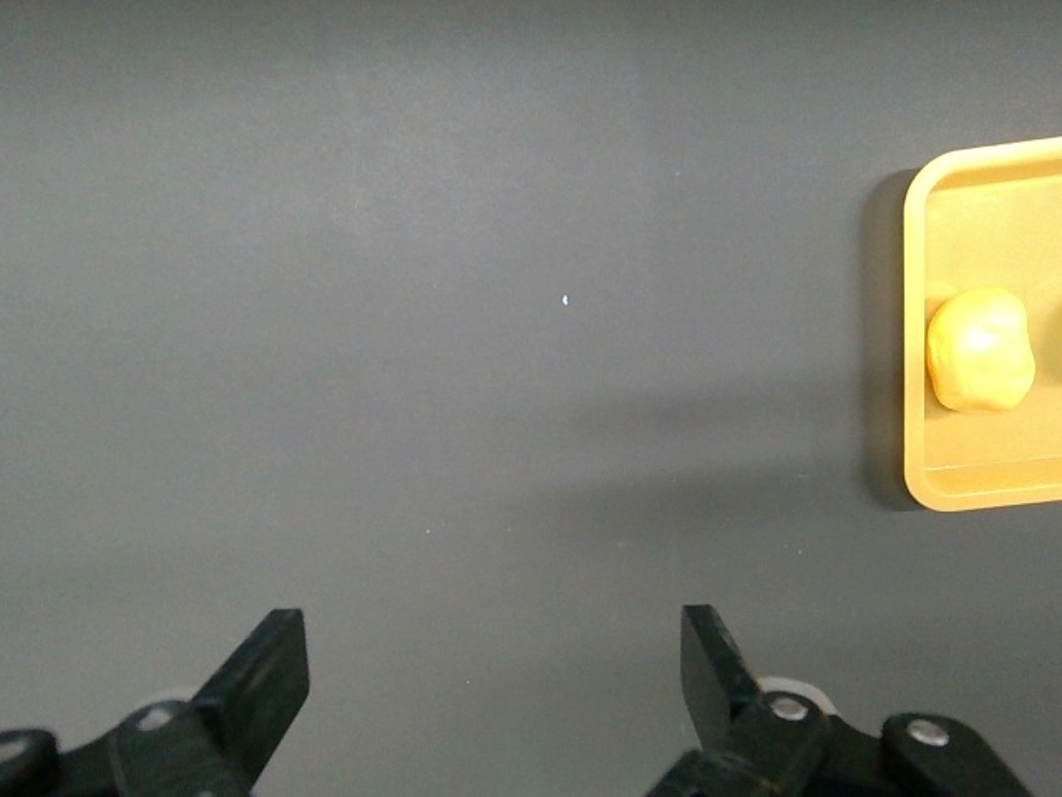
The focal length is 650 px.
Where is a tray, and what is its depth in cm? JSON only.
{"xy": [983, 211], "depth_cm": 46.3}
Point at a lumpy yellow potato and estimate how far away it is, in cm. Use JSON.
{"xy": [979, 352], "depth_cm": 44.0}
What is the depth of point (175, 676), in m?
0.56
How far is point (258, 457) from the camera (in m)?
0.52
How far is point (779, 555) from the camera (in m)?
0.52
